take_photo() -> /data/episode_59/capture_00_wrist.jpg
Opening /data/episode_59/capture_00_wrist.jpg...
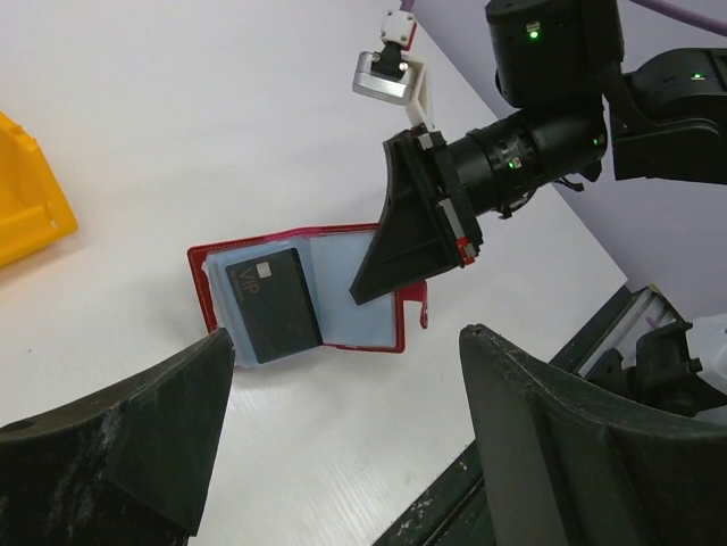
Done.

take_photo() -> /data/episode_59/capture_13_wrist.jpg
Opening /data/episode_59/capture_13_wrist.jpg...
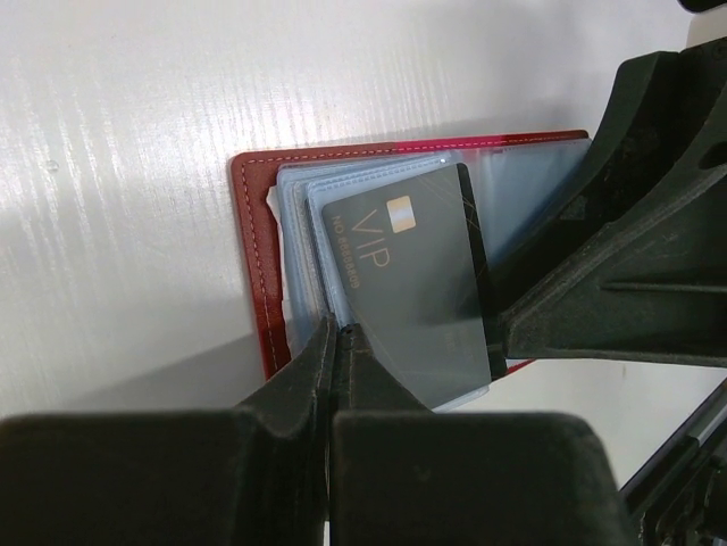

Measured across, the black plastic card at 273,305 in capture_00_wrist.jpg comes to 52 mm.
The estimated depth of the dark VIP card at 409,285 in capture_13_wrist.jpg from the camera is 154 mm.
